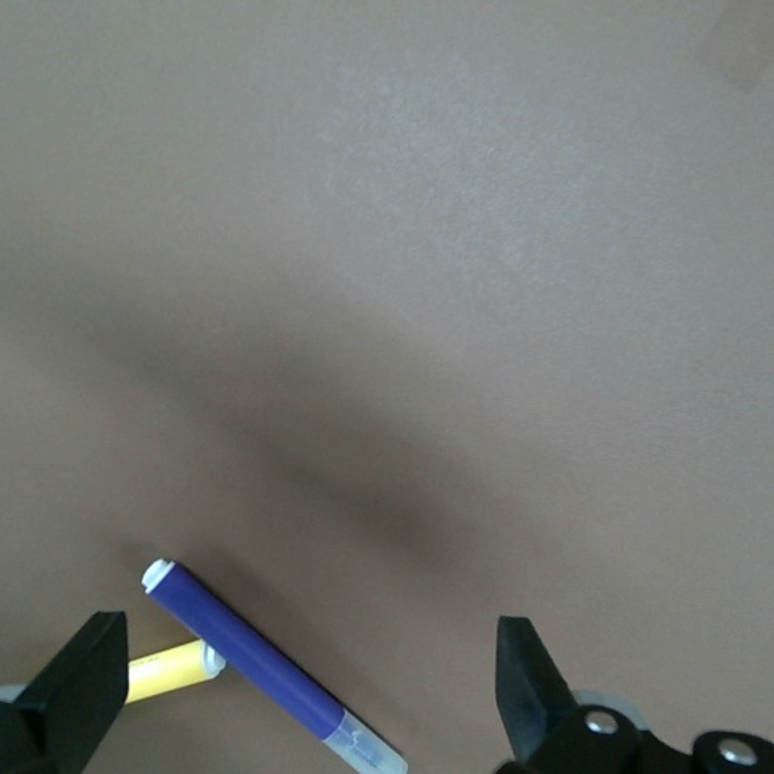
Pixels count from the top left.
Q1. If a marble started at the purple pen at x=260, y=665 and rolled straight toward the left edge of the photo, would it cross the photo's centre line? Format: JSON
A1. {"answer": "no"}

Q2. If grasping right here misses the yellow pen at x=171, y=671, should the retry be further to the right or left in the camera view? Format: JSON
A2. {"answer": "left"}

